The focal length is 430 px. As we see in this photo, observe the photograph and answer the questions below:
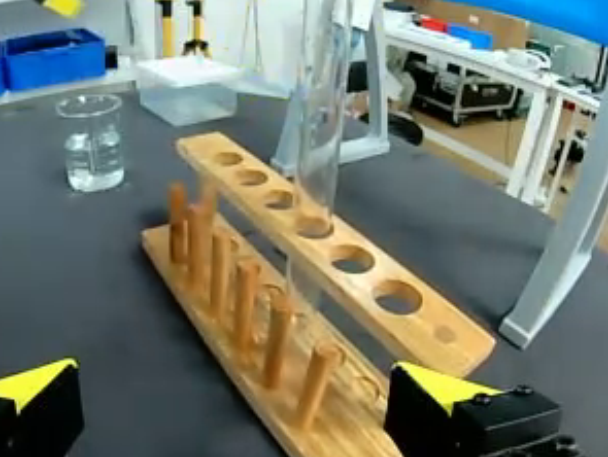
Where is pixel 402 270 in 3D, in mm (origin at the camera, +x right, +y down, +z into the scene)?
(46, 19, 196)

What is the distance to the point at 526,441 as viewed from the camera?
0.08m

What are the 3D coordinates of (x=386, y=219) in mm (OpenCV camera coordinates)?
(77, -8, 403)

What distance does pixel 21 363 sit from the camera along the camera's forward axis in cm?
21.3

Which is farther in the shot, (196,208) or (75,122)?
(75,122)

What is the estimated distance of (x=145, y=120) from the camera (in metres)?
0.56

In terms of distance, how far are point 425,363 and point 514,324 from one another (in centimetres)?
16.6

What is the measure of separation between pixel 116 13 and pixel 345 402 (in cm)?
233.6

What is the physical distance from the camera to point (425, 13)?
9.791 ft

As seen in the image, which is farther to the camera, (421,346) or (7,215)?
(7,215)

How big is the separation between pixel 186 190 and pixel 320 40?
10.91 inches

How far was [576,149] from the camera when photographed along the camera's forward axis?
115.77 inches

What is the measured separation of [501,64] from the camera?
163.7 cm

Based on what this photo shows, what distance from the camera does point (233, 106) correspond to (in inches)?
23.40

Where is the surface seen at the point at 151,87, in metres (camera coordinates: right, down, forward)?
(-0.211, -0.200, 0.564)

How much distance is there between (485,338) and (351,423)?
0.271 ft

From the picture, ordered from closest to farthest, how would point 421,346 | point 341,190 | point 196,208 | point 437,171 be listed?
point 421,346 < point 196,208 < point 341,190 < point 437,171

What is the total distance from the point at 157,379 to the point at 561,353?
0.28 meters

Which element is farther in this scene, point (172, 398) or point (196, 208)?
point (196, 208)

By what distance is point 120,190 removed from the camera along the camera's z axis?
15.61 inches

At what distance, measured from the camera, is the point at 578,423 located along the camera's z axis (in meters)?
0.22

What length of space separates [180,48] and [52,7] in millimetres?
2105

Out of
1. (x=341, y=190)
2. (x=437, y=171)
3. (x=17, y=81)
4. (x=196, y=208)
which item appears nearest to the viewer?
(x=196, y=208)
